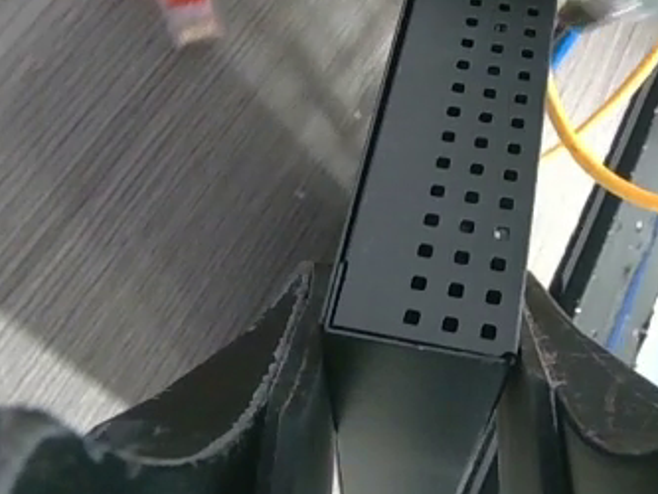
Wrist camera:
The camera depth at the surface at (x=50, y=38) is 172 mm.
Of the two, the surface at (x=611, y=196) and the switch at (x=459, y=101), the farther is the surface at (x=611, y=196).
The camera depth at the surface at (x=74, y=271) is 187 mm.
From the camera's viewpoint, the farther of the surface at (x=166, y=222) and the surface at (x=332, y=206) is the surface at (x=332, y=206).
The depth of the surface at (x=364, y=370) is 115 mm.
The distance from the camera to the surface at (x=504, y=228) comes out to 114 mm.
A straight line from the switch at (x=459, y=101) to the surface at (x=611, y=196) would be 346 mm long.
